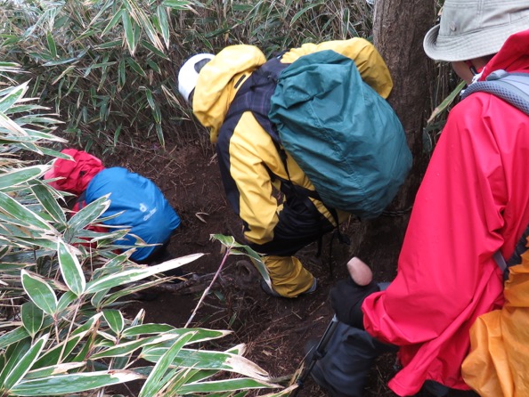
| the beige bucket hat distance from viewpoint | 103.7 cm. |
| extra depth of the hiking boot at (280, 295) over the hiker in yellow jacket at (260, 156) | 56.7 cm. |
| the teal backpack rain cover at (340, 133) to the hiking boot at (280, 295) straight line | 93.7 cm. |
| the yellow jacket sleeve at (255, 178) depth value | 139.0 cm. |
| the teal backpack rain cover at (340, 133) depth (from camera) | 123.9 cm. |
